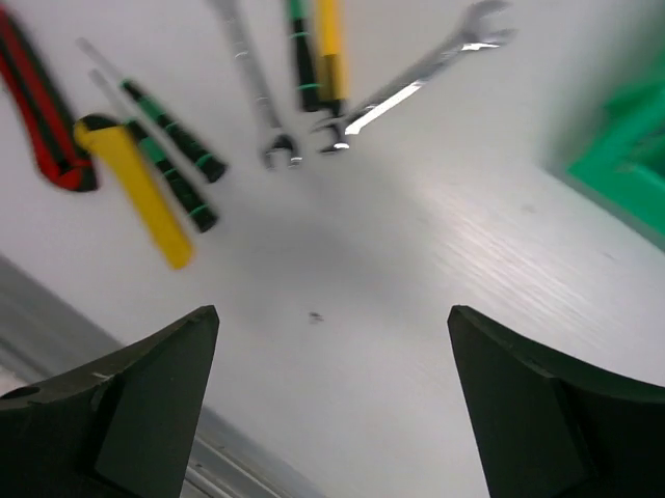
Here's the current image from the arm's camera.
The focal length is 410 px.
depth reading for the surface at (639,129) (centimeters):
21.4
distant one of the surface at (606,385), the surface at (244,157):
surface at (244,157)
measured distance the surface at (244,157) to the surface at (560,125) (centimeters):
21.7
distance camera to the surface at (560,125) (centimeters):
26.8
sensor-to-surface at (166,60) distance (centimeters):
29.3
